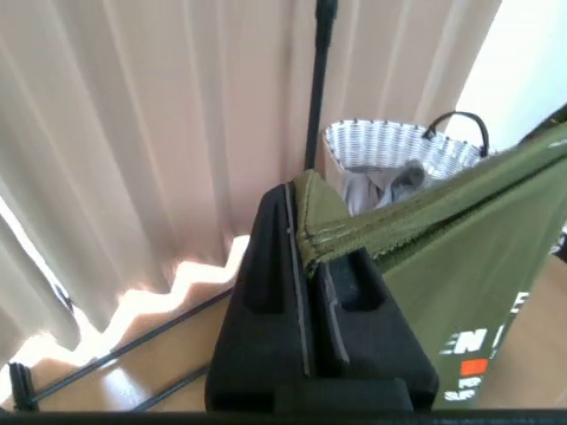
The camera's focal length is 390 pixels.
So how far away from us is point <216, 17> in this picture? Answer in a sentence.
The distance from the camera to point <216, 17> is 699 millimeters.
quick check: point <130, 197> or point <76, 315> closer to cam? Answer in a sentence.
In the comparison between point <130, 197> and point <76, 315>, the closer to the camera is point <130, 197>.
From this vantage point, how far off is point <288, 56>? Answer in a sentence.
From the lens, point <288, 56> is about 822 millimeters away.
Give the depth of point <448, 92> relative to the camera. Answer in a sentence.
Point <448, 92> lies at roughly 1303 millimeters from the camera.
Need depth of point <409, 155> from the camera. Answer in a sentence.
Point <409, 155> has a depth from the camera of 1018 millimeters.
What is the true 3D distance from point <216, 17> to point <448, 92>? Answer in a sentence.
Between point <216, 17> and point <448, 92>, the distance is 899 millimeters.
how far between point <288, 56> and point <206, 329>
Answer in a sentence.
Point <288, 56> and point <206, 329> are 724 millimeters apart.
